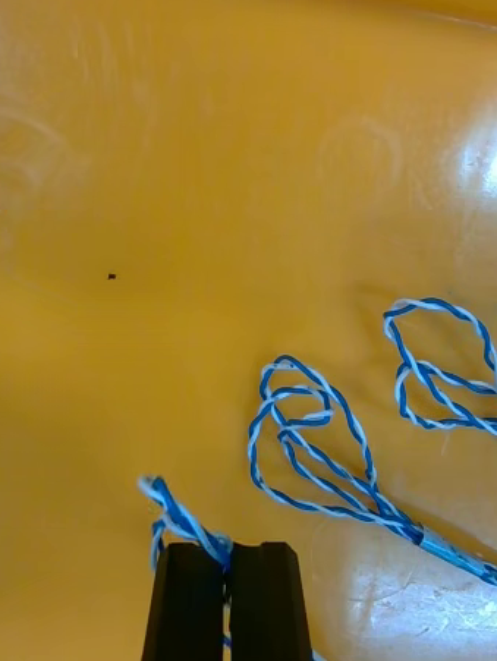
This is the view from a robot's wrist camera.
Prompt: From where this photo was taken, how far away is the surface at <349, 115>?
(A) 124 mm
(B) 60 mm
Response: (A) 124 mm

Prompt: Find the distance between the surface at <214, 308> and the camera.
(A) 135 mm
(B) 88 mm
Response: (A) 135 mm

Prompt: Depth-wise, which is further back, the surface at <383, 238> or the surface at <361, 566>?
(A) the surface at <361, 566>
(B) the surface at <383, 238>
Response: (A) the surface at <361, 566>

